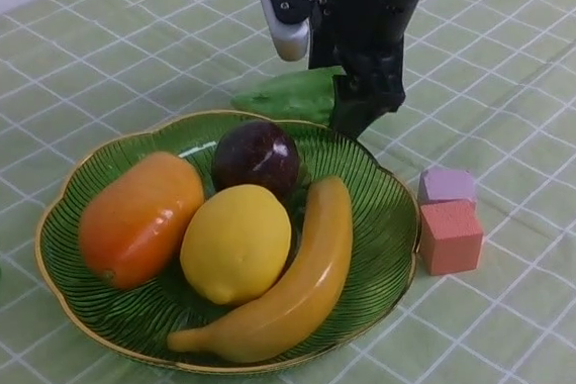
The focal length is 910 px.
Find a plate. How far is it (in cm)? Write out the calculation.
Pixel: (127, 319)
Edge pixels: (42, 216), (414, 271)
Apparent span = √((414 − 42)² + (271 − 216)²) = 376 px
Real span ≈ 23.7 cm
Distance = focal length × real span / apparent span = 910 × 23.7 / 376 = 57.4 cm
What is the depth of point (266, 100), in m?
0.68
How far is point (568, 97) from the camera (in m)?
0.76
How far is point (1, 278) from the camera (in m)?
0.58
